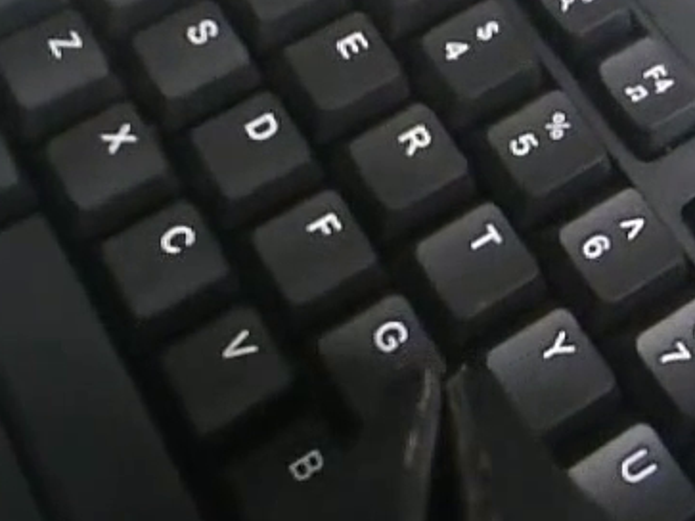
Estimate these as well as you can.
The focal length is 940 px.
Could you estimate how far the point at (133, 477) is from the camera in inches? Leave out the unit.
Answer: 5.0
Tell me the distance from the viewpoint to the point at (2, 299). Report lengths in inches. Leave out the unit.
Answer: 5.4
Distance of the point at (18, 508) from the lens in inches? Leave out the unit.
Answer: 5.1
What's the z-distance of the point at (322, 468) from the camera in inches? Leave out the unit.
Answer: 5.0
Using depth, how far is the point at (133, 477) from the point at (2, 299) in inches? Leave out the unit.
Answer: 1.3
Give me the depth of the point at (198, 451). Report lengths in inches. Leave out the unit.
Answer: 5.1
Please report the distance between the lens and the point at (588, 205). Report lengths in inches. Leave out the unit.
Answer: 5.4
